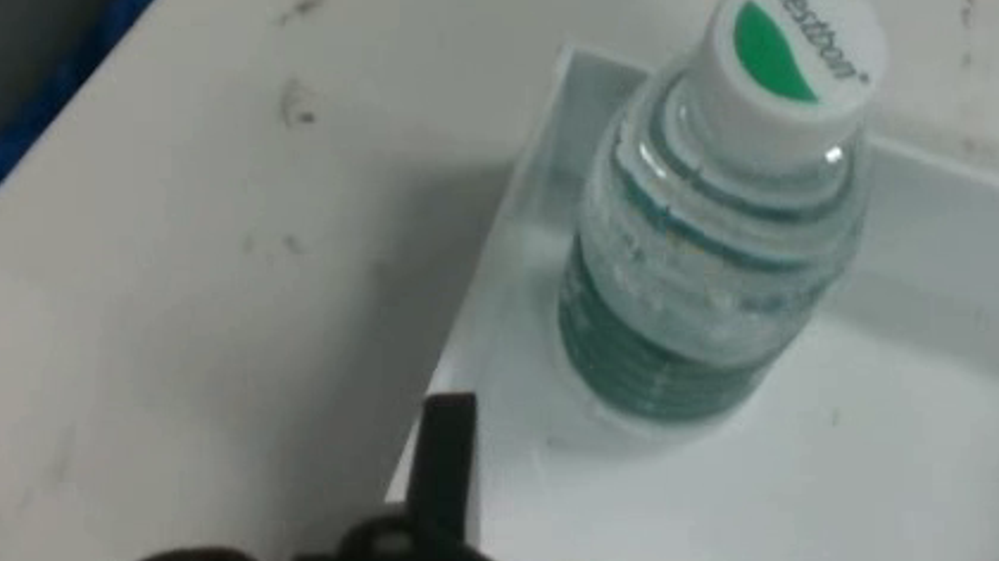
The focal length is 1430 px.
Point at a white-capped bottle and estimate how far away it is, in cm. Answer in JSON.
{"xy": [729, 184], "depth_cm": 28.6}
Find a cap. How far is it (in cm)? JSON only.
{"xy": [786, 70], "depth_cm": 26.5}
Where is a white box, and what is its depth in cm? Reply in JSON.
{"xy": [902, 500], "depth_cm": 40.8}
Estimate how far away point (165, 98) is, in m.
0.460
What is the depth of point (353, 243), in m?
0.441
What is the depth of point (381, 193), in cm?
45.0
